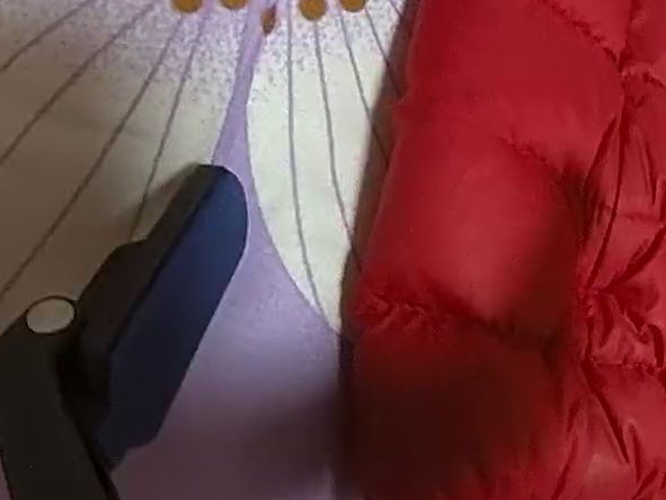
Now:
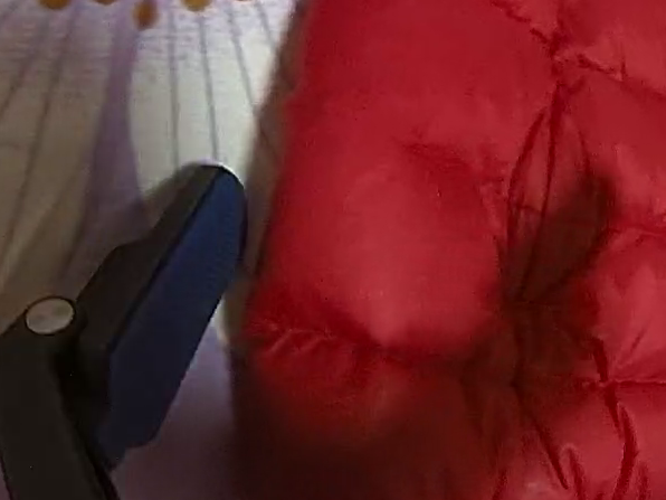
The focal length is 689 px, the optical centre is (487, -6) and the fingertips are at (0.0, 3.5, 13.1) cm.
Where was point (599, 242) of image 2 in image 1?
[659, 239]
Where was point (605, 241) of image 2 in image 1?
[664, 238]
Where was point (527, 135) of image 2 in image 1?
[601, 141]
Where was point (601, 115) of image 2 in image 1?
[663, 126]
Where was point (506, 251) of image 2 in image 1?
[582, 243]
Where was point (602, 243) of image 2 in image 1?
[662, 240]
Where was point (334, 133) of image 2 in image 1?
[440, 133]
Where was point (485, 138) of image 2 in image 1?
[567, 141]
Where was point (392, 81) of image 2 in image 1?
[490, 89]
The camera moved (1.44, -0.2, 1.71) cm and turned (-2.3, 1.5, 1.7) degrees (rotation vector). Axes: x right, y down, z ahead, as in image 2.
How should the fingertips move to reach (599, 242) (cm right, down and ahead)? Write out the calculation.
Same point in image 1: (659, 239)
Lens distortion: too large to triangulate
Depth ≈ 13.7 cm
Right of the camera ≈ 2.4 cm
Down from the camera ≈ 5.2 cm
Offset = (right, down, depth) - fingertips = (2.4, 5.2, 13.7) - (0.0, 3.5, 13.1) = (2.4, 1.7, 0.6) cm
Between the fingers? no
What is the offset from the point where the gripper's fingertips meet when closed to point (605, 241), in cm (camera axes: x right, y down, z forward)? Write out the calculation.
Same point in image 1: (664, 238)
Lens distortion: too large to triangulate
Depth ≈ 13.8 cm
Right of the camera ≈ 2.5 cm
Down from the camera ≈ 5.2 cm
Offset = (right, down, depth) - fingertips = (2.5, 5.2, 13.8) - (0.0, 3.5, 13.1) = (2.5, 1.7, 0.7) cm
Between the fingers? no
